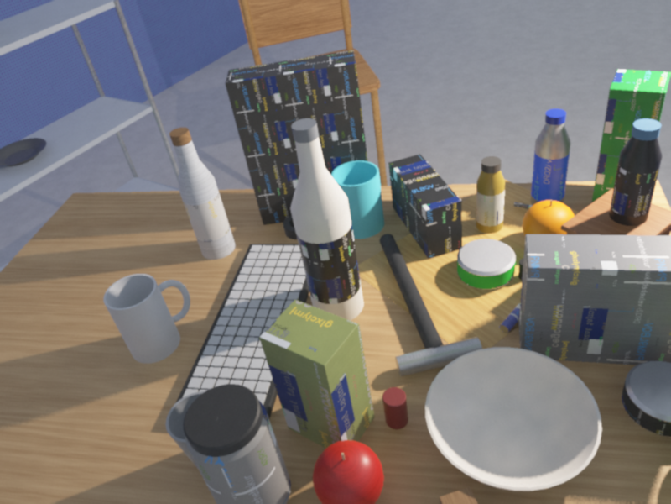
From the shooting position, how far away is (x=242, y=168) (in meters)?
2.693

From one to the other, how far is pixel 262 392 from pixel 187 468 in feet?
0.412

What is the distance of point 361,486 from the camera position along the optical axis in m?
0.587

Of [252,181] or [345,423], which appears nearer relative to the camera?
[345,423]

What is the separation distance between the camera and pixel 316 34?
2.335 meters

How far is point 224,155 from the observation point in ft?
9.240

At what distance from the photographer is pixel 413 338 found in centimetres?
80.8

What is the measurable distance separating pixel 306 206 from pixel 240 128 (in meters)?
0.287

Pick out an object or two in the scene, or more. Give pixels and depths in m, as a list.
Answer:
- bowl (513, 418): 0.684 m
- box (319, 374): 0.592 m
- mug (361, 196): 0.949 m

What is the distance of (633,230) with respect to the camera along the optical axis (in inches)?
29.86

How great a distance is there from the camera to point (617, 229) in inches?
30.09

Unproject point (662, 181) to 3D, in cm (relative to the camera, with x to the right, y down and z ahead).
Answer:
(121.5, -26.4, 216.6)

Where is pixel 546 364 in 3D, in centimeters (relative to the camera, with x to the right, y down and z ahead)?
(24.9, 13.2, 68.8)

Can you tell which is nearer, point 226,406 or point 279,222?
point 226,406

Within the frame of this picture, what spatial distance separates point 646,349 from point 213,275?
2.128 ft

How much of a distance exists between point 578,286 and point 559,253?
0.138ft

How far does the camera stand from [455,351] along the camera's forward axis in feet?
2.454

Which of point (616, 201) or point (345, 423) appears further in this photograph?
point (616, 201)
